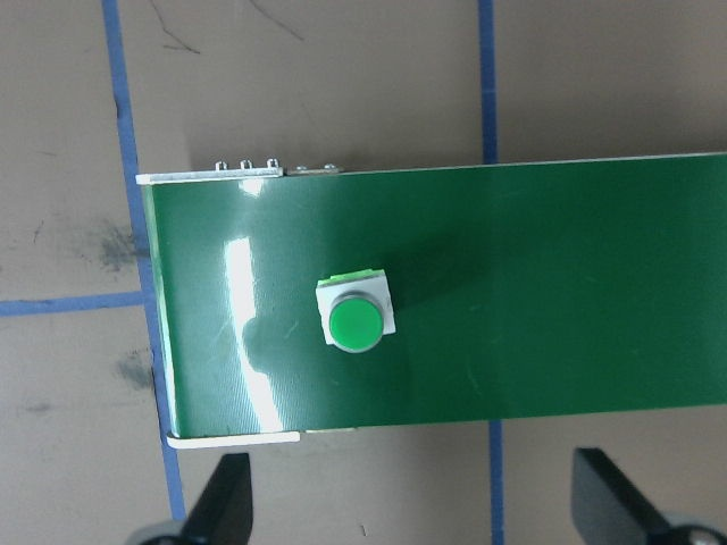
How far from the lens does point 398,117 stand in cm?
35.3

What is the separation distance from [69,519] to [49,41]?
34.3 centimetres

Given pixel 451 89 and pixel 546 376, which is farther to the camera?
pixel 451 89

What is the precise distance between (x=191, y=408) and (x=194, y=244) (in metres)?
0.097

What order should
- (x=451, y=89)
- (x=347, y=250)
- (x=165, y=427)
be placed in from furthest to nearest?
(x=165, y=427) → (x=451, y=89) → (x=347, y=250)

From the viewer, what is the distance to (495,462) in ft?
1.297

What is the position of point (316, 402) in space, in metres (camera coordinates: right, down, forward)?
(-0.032, 0.079, 0.310)

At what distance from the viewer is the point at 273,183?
289mm

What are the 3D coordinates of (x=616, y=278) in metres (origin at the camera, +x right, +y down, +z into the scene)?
(0.142, 0.005, 0.303)

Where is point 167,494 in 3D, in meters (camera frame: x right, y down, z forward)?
(-0.152, 0.169, 0.393)

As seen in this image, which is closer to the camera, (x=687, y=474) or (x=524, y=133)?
(x=524, y=133)

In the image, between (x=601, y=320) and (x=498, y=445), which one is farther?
(x=498, y=445)

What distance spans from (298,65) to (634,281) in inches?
9.80

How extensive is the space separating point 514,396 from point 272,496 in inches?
8.03

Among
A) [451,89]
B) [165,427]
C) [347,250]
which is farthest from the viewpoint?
[165,427]

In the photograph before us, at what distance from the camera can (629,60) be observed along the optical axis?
351mm

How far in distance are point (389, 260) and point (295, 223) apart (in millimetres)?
56

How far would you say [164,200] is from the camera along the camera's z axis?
0.288m

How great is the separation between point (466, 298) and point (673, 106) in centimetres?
20.5

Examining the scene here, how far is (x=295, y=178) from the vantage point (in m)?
0.289

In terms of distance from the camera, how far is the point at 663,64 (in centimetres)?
35.2

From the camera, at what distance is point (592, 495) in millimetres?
131

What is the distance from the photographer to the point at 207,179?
287 mm
